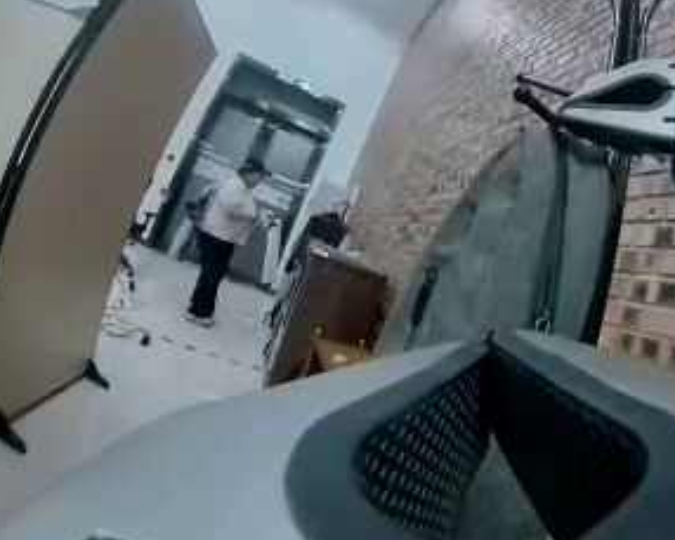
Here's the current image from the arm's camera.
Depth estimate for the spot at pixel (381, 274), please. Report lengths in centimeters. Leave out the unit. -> 186.6
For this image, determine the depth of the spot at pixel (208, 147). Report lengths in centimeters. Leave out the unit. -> 434.6
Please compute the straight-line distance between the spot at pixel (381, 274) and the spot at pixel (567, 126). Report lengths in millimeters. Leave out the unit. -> 1650
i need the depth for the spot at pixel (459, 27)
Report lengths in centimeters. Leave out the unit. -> 241.0
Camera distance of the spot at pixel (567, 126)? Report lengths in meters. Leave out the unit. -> 0.222
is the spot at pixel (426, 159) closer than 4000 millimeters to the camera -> Yes
